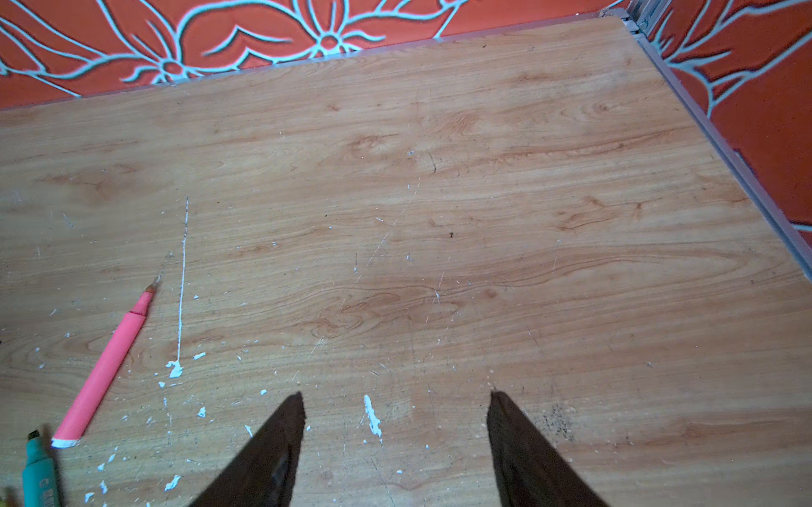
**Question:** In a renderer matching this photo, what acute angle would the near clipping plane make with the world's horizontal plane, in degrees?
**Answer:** 23

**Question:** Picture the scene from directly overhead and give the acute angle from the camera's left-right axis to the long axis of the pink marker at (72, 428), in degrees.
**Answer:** 77

